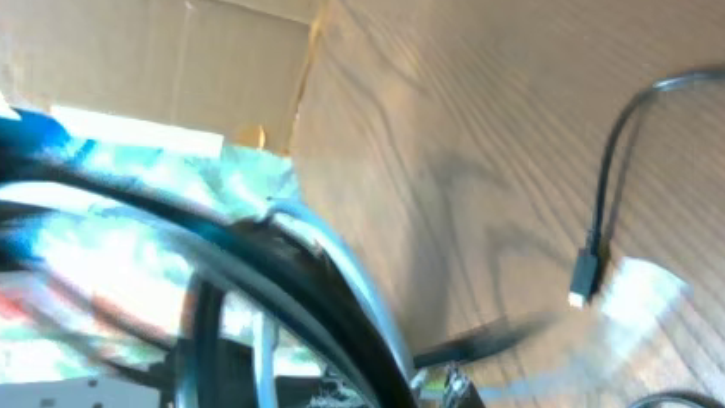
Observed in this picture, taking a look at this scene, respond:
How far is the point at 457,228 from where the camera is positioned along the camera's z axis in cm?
38.8

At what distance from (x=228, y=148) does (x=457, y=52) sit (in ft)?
1.95

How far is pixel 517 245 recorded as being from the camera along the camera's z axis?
1.042ft

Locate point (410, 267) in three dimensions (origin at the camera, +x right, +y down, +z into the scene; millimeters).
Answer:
(40, 52, 449)

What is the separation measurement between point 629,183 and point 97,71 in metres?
0.78

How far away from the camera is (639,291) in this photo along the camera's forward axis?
231 mm

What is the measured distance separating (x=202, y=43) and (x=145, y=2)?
0.284ft

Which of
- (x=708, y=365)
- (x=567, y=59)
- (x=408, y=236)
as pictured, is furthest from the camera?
(x=408, y=236)

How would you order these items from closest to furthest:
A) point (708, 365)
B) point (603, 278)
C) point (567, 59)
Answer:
point (708, 365), point (603, 278), point (567, 59)

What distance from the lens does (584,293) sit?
25.6 cm

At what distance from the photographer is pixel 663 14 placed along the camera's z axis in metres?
0.24

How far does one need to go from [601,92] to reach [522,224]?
0.281 feet

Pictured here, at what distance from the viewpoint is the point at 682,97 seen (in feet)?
0.74

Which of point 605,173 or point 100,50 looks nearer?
point 605,173

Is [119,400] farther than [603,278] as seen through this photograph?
Yes

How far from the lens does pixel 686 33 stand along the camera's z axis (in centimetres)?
22.9

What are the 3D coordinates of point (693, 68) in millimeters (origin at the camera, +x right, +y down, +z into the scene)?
(138, -57, 223)

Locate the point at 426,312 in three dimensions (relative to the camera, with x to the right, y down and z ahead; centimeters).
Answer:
(4.8, 8.1, 41.2)

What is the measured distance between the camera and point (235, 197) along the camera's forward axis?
3.278 feet

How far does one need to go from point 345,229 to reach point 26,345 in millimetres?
712

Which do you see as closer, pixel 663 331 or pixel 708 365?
pixel 708 365

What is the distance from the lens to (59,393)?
0.38 metres

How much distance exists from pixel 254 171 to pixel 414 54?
531mm
